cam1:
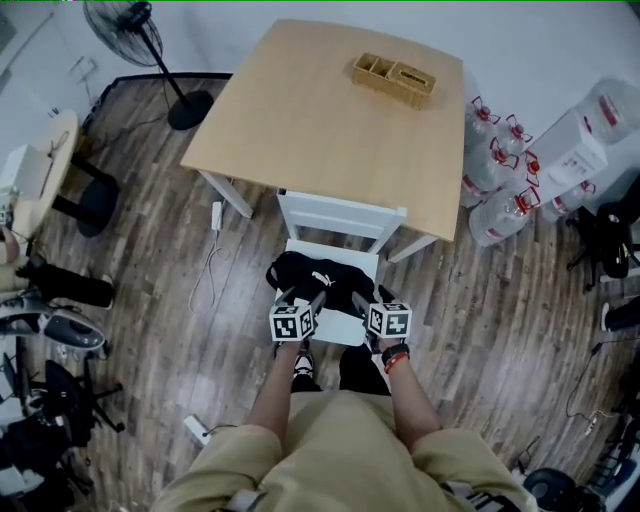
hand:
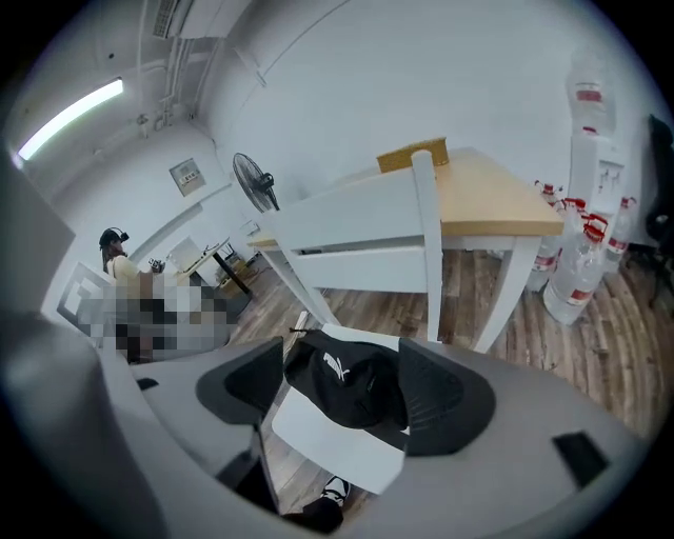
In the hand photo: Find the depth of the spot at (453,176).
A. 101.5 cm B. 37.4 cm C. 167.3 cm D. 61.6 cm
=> B
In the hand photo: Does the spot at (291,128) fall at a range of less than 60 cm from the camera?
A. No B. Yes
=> A
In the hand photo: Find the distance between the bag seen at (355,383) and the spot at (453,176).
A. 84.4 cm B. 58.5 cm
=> B
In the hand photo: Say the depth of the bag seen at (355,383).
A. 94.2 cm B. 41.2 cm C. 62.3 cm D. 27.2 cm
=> D
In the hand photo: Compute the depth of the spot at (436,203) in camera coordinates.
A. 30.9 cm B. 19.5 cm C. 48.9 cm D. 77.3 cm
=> B
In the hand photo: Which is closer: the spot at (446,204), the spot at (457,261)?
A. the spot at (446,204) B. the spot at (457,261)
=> A
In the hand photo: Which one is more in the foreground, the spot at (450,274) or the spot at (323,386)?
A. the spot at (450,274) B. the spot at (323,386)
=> B
